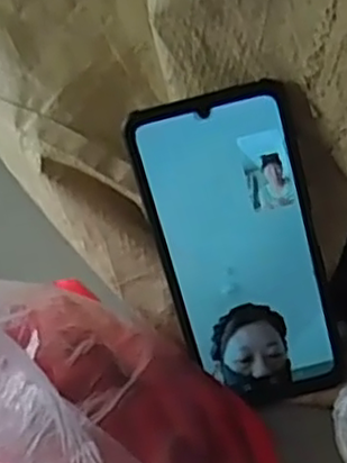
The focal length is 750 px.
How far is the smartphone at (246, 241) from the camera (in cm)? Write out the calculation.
Edge pixels: (198, 95), (275, 399)
Physical span across the view ≈ 16.3 cm
Span in the image = √((275 - 198)² + (399 - 95)²) = 314 px
Distance from the camera = focal length × physical span / span in the image = 750 × 16.3 / 314 = 38.9 cm
